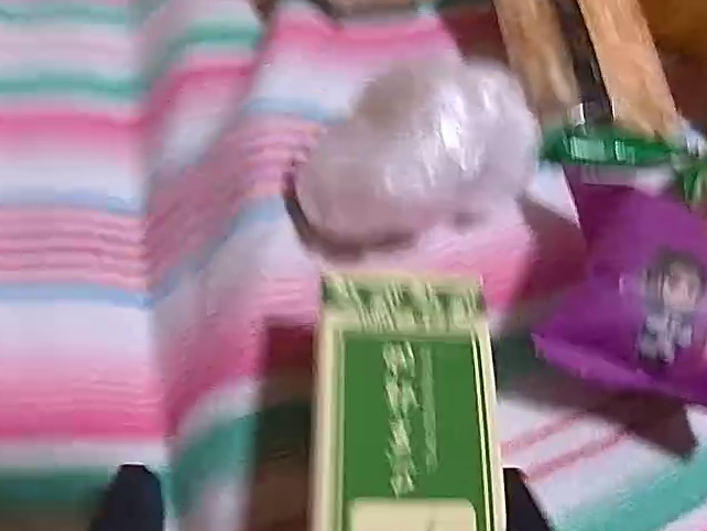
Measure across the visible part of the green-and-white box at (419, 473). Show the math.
Real size: about 3.0 cm
Opposite edges: (315, 473), (500, 473)
Size in the image = 500 - 315 = 185 px
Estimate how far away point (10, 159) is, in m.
0.179
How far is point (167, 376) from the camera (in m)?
0.154
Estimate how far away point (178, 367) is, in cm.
15.3
